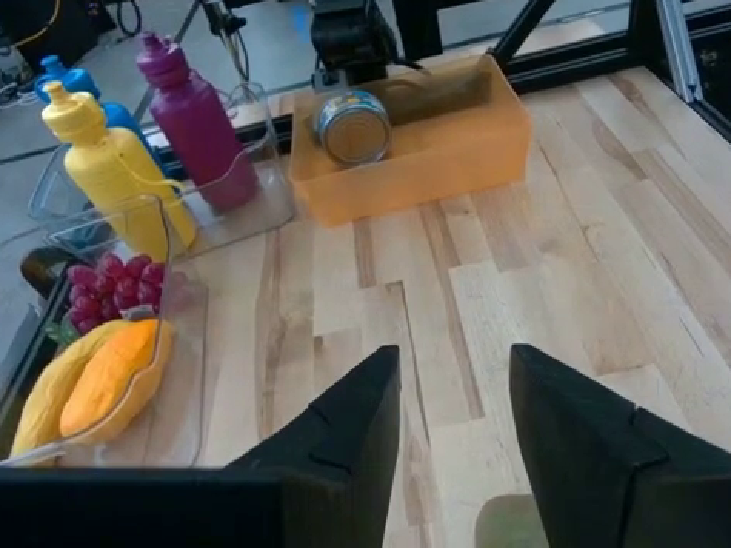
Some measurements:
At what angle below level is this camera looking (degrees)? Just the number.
44

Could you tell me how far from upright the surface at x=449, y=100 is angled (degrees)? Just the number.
10

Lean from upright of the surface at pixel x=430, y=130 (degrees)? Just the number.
89

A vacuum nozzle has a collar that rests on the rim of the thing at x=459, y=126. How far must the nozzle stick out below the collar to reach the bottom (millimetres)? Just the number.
59

